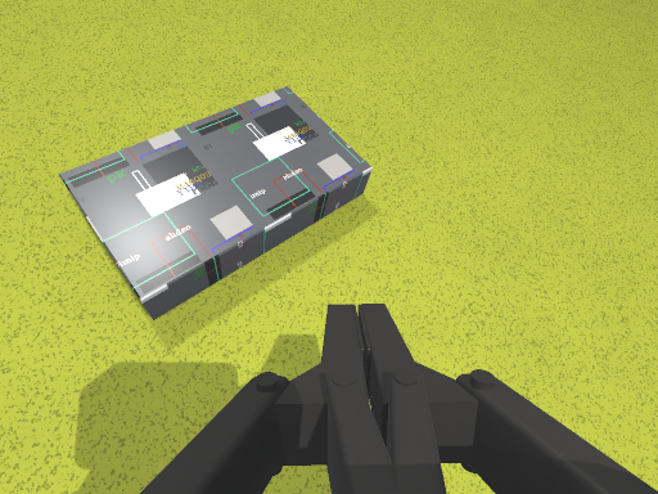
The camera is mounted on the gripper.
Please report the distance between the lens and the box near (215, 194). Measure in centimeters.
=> 19.8cm
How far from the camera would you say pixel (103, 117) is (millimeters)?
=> 246mm
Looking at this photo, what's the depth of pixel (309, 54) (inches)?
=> 12.4in
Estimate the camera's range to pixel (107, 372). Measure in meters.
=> 0.172m
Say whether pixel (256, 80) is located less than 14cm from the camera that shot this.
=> nope
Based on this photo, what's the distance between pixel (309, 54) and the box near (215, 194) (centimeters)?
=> 18.2cm
